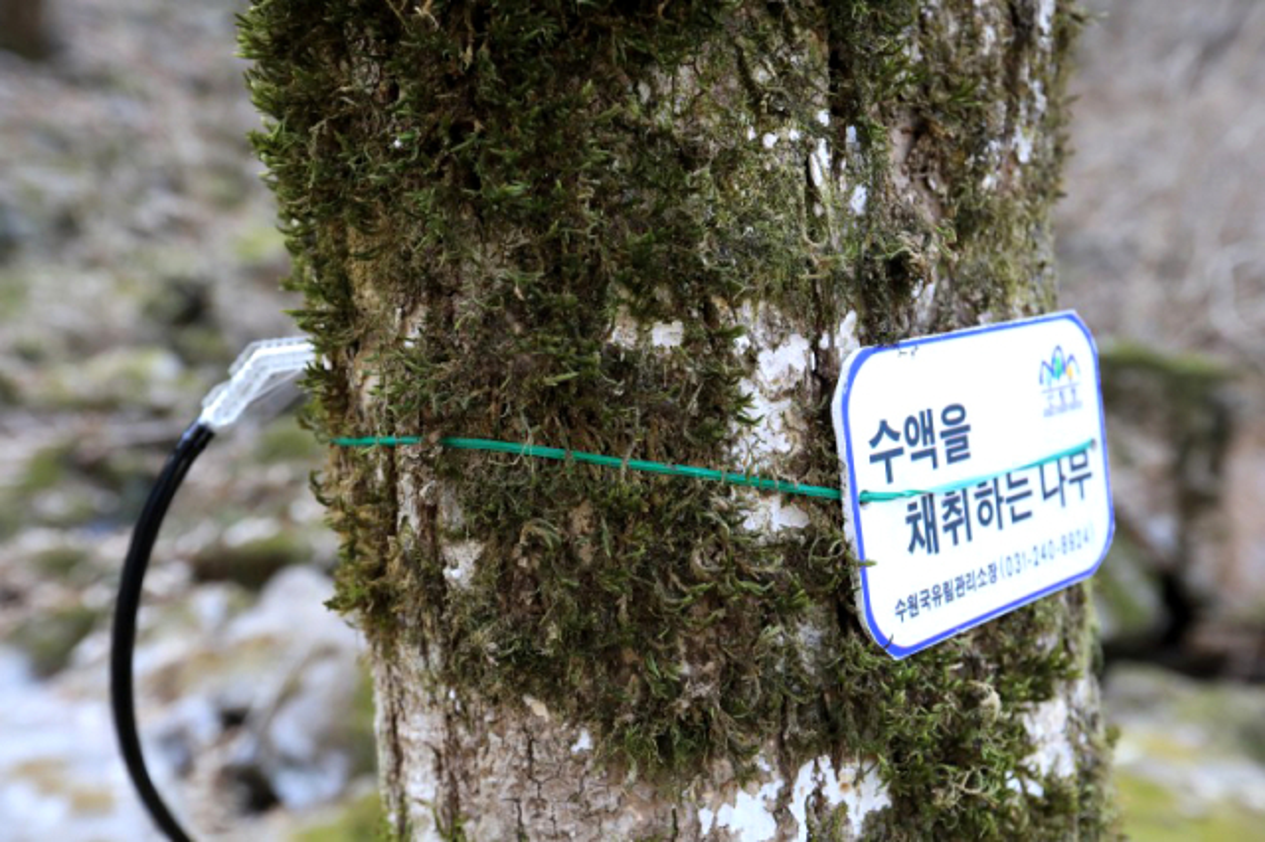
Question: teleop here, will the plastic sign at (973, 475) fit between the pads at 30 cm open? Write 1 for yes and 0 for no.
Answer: 1

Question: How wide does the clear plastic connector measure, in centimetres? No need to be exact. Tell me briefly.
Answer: I'd say 2 cm.

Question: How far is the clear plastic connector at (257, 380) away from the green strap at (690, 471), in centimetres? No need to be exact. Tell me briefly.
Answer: They're about 17 cm apart.

